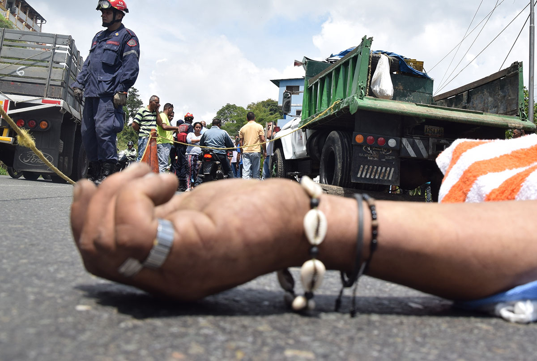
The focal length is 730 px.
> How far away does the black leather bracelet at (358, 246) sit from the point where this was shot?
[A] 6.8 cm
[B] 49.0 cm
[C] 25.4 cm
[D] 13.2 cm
[B]
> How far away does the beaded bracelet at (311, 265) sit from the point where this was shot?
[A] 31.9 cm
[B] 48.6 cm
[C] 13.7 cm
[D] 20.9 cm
[B]
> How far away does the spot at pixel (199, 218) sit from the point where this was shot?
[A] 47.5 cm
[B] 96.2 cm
[A]
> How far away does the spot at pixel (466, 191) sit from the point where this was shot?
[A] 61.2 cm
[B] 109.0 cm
[A]
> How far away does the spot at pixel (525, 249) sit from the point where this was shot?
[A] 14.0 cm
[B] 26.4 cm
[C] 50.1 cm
[C]
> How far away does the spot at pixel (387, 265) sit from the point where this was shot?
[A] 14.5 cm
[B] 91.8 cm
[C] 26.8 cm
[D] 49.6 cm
[D]
